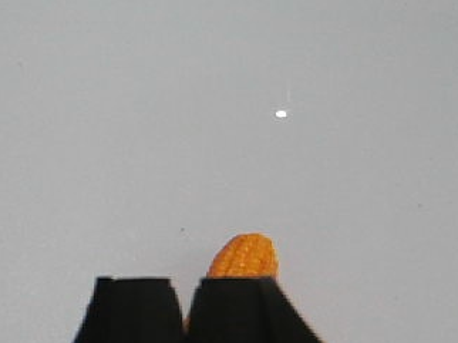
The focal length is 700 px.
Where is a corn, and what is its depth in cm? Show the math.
Pixel: (246, 256)
Edges: (216, 255), (275, 255)
Apparent size = 275 - 216 = 59 px
Physical size ≈ 3.4 cm
Depth = focal length × physical size / apparent size = 700 × 3.4 / 59 = 40.3 cm
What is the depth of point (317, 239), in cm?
45.9
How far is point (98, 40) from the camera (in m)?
0.674
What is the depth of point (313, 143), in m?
0.537
